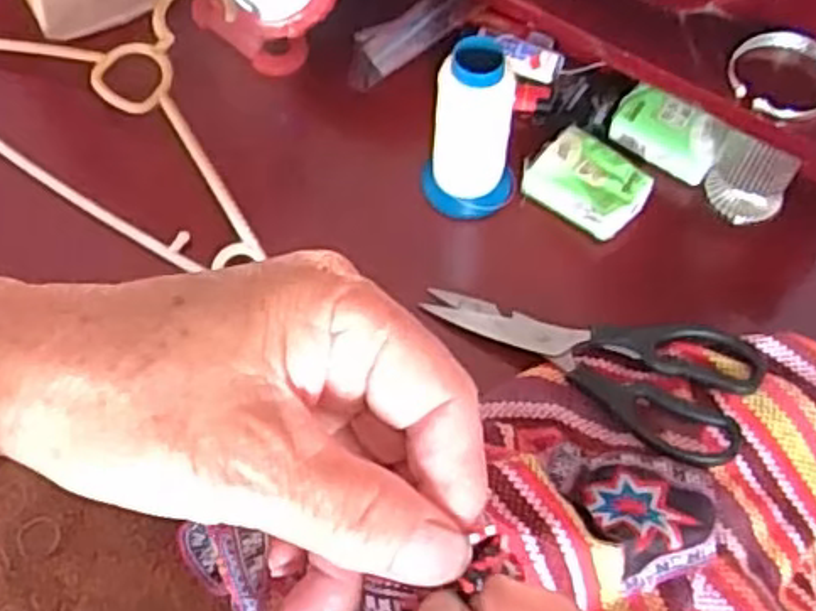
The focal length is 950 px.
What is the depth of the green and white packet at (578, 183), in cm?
63.3
